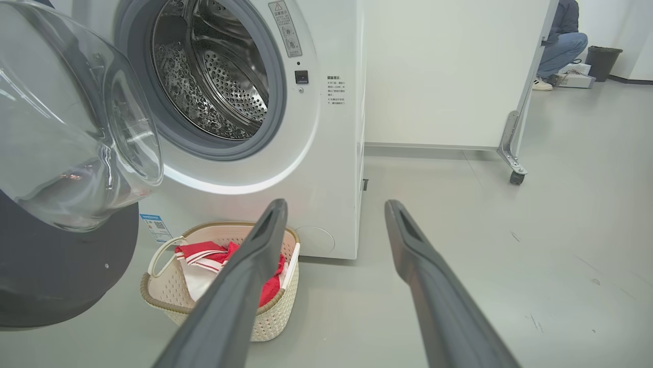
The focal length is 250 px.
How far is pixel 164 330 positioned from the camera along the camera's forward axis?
0.46 meters

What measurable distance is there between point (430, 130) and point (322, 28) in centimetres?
71.5

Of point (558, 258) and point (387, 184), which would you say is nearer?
point (558, 258)

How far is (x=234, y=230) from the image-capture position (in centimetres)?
53.2

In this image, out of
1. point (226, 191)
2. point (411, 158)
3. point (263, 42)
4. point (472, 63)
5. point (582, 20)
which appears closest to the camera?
point (263, 42)

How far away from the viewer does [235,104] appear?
68.9 centimetres

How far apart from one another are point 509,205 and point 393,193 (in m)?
0.33

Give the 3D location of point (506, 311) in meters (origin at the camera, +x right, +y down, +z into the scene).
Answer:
(0.348, 0.245, 0.463)

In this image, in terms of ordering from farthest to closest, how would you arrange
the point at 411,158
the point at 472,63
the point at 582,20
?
the point at 582,20 > the point at 411,158 > the point at 472,63

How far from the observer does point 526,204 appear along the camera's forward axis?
0.72m

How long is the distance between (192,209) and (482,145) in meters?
0.96

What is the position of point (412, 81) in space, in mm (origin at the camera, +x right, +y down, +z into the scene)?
(299, -334, 835)

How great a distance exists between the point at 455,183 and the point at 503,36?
1.504 ft

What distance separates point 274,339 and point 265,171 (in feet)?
0.98

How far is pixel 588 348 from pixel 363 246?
0.43 meters

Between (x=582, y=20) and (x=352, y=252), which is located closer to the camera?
(x=352, y=252)

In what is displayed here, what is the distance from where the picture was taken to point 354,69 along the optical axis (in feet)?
1.12

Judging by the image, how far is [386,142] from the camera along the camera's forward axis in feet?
3.20

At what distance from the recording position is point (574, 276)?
20.17 inches

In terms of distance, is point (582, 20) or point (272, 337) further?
point (582, 20)

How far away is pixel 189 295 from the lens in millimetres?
484

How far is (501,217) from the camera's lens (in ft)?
2.24

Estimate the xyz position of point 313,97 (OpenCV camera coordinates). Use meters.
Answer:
(-0.015, -0.127, 0.382)
